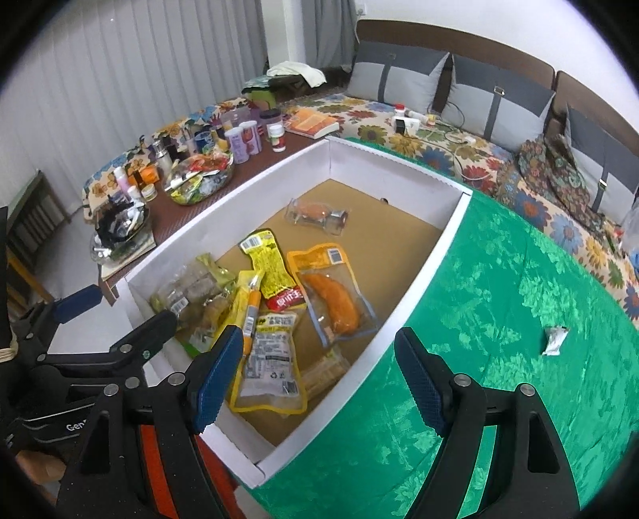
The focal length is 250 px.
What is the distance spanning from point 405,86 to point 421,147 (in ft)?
1.82

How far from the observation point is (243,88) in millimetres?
1313

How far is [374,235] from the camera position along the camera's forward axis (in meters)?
0.42

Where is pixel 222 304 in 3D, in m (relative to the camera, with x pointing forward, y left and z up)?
(0.321, 0.130, -0.055)

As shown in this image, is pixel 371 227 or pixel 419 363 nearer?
pixel 419 363

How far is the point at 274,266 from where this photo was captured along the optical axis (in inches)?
14.77

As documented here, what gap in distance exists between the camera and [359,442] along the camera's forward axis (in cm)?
22.5

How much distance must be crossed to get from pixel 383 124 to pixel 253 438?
1.13 metres

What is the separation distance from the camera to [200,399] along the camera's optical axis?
0.07 metres

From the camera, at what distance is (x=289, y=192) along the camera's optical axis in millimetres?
469

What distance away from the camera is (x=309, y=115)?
35.81 inches

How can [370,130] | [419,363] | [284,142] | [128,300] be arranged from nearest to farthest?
[419,363] → [128,300] → [284,142] → [370,130]

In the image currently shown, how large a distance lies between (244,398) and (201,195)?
58.6 centimetres

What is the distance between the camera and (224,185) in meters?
0.69

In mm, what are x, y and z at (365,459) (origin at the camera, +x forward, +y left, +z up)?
(211, -57, -222)

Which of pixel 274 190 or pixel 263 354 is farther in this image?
pixel 274 190

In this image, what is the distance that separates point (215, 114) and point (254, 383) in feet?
4.20

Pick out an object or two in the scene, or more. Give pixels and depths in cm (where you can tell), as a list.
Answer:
- small wrapper [554, 340]
- white box [419, 264]
- green cloth [499, 319]: 29.6 cm
